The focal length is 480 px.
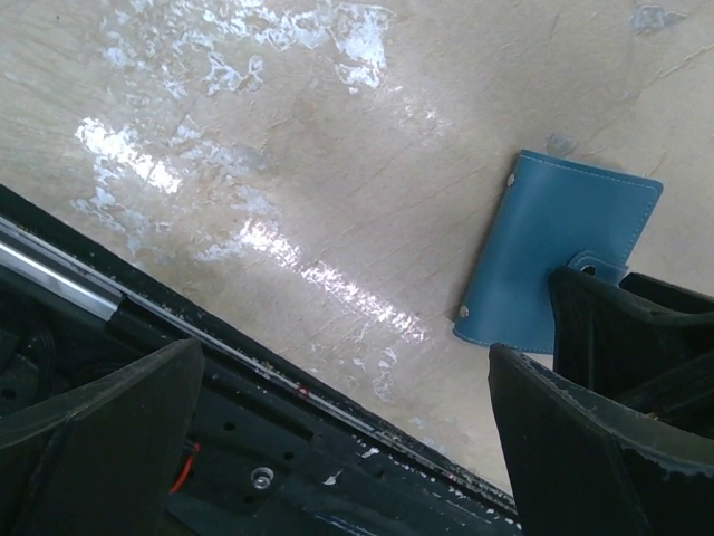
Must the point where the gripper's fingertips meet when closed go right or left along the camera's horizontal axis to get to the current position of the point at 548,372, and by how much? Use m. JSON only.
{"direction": "right", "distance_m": 0.050}

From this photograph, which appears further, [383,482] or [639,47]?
[383,482]

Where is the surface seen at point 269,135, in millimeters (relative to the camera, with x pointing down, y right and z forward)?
(-60, -40, 221)

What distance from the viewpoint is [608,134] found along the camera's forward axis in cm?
24.1

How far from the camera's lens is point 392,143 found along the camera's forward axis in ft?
0.751

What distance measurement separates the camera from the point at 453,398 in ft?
0.968

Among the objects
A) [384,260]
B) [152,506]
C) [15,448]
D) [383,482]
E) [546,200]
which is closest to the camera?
[15,448]

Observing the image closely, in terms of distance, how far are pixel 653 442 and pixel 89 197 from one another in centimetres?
23.2

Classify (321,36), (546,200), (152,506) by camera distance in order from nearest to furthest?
(152,506) → (321,36) → (546,200)

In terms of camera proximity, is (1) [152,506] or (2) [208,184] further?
(2) [208,184]

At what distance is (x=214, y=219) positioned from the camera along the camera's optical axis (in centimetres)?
23.2

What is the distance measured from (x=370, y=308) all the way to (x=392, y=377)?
49 millimetres

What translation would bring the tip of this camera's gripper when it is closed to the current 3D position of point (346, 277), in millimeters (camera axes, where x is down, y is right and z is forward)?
(-21, -1, 105)

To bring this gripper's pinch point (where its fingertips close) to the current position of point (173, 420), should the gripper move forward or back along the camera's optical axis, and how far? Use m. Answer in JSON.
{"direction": "back", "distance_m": 0.023}

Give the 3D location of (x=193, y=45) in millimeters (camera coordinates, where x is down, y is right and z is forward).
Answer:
(-93, -69, 202)

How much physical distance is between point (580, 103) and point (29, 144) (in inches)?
10.02

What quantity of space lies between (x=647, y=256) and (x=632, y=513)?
0.246 metres

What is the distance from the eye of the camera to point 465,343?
0.918 ft

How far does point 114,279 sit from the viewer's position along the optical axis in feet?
0.786

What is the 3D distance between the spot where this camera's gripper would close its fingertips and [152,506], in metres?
0.064

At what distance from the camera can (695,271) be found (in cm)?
28.2

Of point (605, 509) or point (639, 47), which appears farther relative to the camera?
point (639, 47)

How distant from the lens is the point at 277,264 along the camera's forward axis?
0.806 ft

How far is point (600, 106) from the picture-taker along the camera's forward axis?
0.235 m

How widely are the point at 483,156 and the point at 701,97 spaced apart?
11.8 centimetres

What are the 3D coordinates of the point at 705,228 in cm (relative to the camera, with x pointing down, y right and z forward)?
(-2.3, 20.2, 27.1)

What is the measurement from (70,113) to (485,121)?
0.611ft
